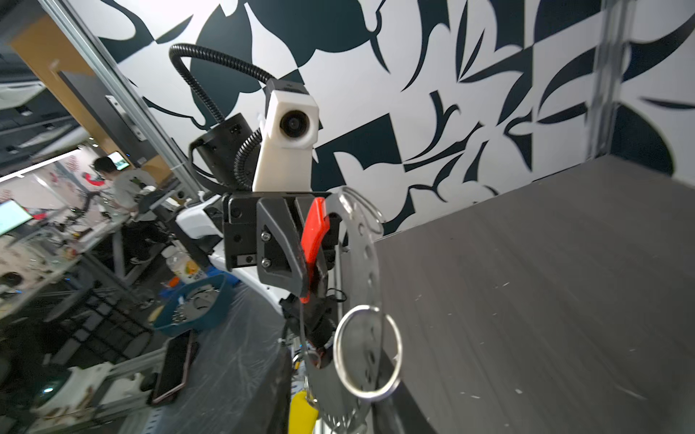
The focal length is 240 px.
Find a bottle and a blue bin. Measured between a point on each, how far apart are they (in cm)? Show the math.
Bottle: at (182, 266), depth ≈ 82.7 cm
Blue bin: at (220, 281), depth ≈ 80.4 cm
Gap across the image ≈ 14.8 cm
Depth gap = 82.7 - 80.4 = 2.3 cm
Straight-line distance = √(gap across the image² + depth gap²) = √(14.8² + 2.3²) = 15.0 cm
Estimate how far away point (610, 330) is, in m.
0.35
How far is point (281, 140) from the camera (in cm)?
17.4
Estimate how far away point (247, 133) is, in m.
0.25
